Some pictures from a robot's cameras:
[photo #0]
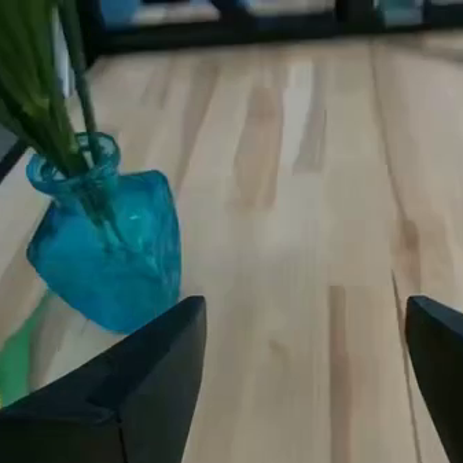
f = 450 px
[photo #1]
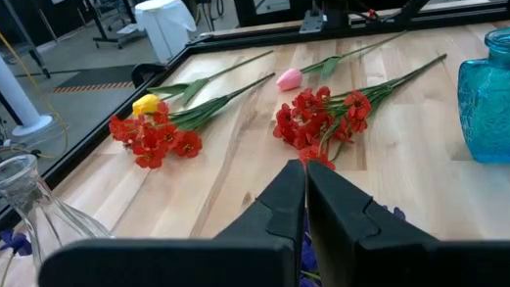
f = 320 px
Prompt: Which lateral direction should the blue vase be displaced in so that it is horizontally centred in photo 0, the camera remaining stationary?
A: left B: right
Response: B

